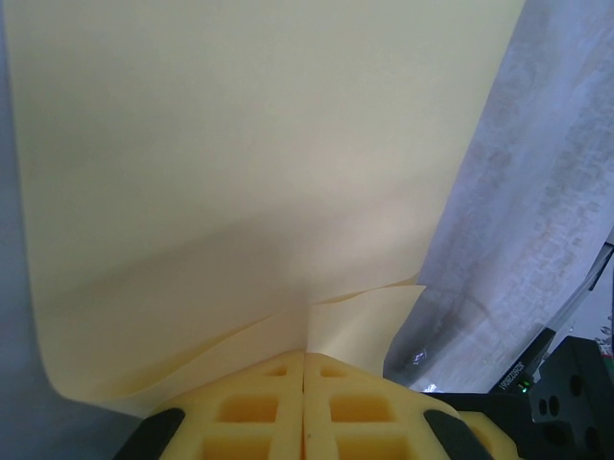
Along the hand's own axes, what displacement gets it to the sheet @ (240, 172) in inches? Left by 0.4 in, then up by 2.2 in, then back by 0.5 in
